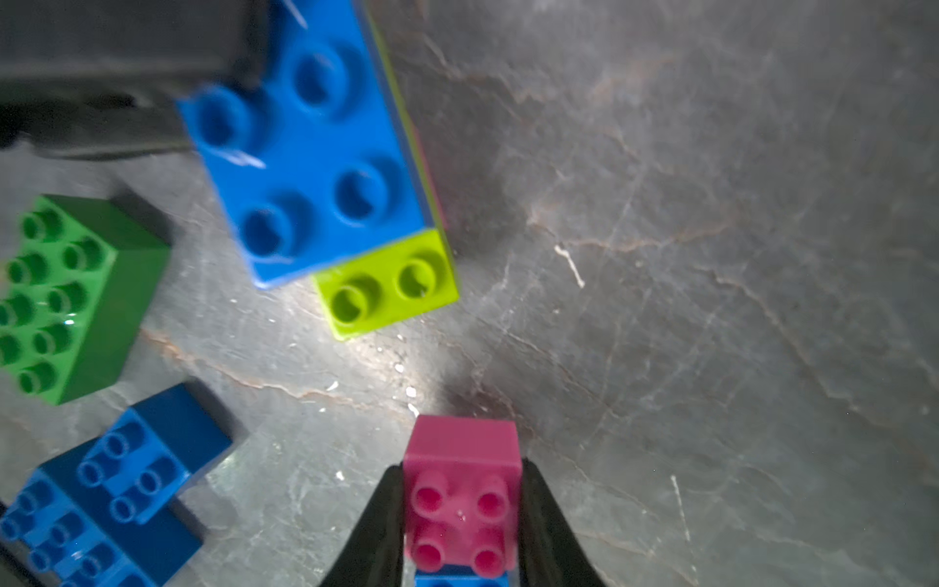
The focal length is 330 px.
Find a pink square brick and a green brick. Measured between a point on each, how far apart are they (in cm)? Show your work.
Pink square brick: pixel (461, 455), depth ≈ 8.7 cm
Green brick: pixel (399, 282), depth ≈ 7.1 cm
Difference in the image plane ≈ 4.4 cm
Depth difference = 8.7 - 7.1 = 1.6 cm
Straight-line distance = sqrt(difference in the image plane^2 + depth difference^2) = sqrt(4.4^2 + 1.6^2) = 4.7 cm
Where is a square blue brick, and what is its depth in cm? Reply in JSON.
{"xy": [301, 145], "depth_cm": 5.2}
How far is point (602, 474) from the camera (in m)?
0.12
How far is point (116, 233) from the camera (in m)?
0.11
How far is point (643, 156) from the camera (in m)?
0.10
